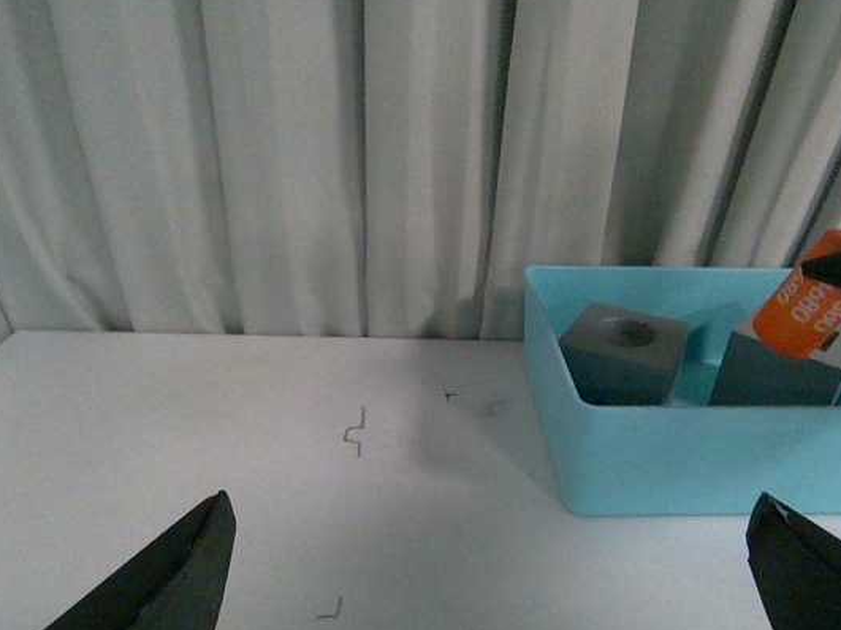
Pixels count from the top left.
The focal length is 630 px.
- How much lateral travel brings the tool tip in line with the orange cylinder, in centimetres? Just the number. Count right as positive.
= 22.8
- Ignoring left-right and up-down, how far ahead of the fingers along the tool axis is the orange cylinder, in centimetres? Just the number.
= 27.3
